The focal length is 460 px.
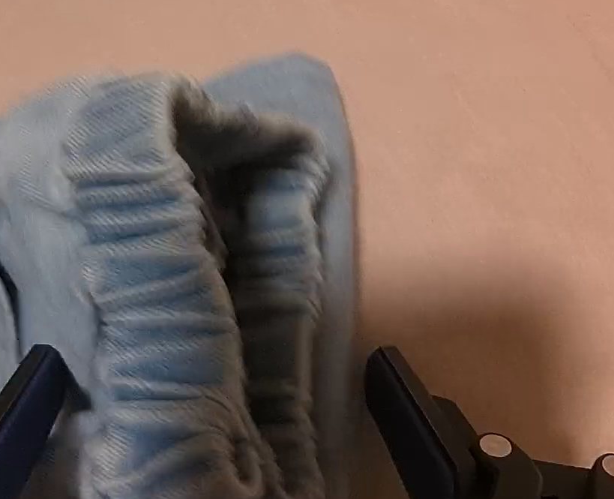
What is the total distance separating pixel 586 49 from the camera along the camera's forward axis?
147 mm

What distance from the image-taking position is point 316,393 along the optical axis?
112 millimetres

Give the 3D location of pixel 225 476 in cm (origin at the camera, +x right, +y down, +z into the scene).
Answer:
(-1.4, 4.3, 8.0)

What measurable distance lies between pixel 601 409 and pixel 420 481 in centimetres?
6.1

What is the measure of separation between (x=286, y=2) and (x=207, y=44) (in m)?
0.043

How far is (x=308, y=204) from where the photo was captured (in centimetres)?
12.6

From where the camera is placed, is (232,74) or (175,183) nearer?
(175,183)

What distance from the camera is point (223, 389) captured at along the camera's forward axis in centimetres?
8.5

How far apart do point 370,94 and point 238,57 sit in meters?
0.063

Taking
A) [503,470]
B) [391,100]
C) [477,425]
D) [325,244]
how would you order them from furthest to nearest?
[391,100]
[325,244]
[477,425]
[503,470]

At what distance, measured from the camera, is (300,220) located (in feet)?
0.407

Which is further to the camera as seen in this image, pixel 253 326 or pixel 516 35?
pixel 516 35

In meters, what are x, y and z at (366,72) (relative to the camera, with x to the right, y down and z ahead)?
(0.024, -0.066, 0.164)

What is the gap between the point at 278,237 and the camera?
12.3 centimetres

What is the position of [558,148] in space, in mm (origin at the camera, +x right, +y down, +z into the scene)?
(84, -31, 134)

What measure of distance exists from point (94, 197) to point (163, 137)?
0.018 m

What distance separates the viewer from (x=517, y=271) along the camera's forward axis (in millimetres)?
122

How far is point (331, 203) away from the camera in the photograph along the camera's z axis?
0.135 meters

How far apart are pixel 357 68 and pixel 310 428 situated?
127mm

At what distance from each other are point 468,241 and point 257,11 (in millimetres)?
144

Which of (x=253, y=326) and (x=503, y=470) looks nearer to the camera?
(x=503, y=470)

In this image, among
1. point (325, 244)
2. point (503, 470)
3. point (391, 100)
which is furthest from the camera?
point (391, 100)

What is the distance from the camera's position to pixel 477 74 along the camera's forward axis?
153 mm
